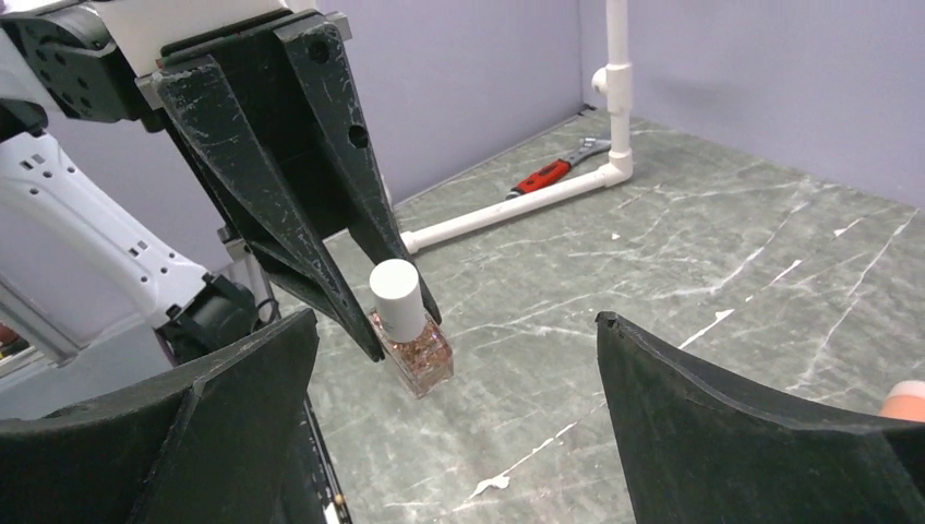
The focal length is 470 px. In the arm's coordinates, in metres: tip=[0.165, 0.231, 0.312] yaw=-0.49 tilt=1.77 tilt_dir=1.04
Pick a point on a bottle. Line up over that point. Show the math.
Bottle: pixel (420, 355)
Spot straight below the gripper: below the picture
Offset right in the picture ≈ -0.019 m
Offset up in the picture ≈ 0.010 m
Picture right, in the arm's axes = (cos(yaw), sin(yaw)) = (cos(-0.49), sin(-0.49)) = (0.882, -0.471)
Picture up, in the arm's axes = (-sin(yaw), cos(yaw)) = (0.471, 0.882)
Move = offset right × picture right + offset up × picture up = -0.019 × (0.882, -0.471) + 0.010 × (0.471, 0.882) = (-0.012, 0.018) m
Goal = tip + move = (0.165, 0.231) + (-0.012, 0.018) = (0.153, 0.249) m
Length of the move = √((-0.012)² + 0.018²) = 0.022 m
Lined up to begin with (within 0.02 m)? 0.022 ≥ 0.02, so no
